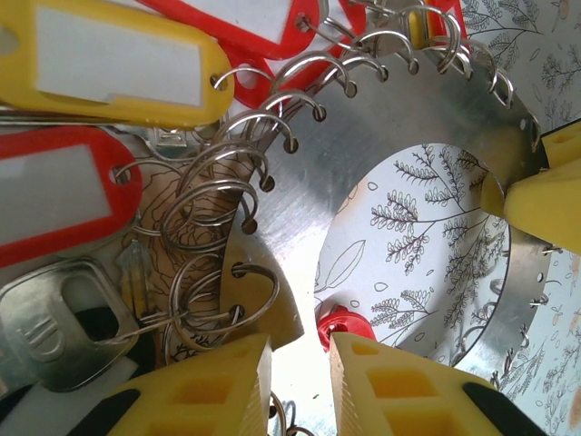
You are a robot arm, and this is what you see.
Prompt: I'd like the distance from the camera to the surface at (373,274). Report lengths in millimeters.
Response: About 125 millimeters from the camera.

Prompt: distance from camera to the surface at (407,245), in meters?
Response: The surface at (407,245) sits about 0.133 meters away.

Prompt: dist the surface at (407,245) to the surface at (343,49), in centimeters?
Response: Roughly 7.3 centimeters.

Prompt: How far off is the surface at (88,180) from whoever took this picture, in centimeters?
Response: Roughly 6.8 centimeters.

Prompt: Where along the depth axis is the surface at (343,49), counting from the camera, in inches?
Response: Around 3.9 inches.

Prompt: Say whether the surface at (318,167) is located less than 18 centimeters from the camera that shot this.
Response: yes

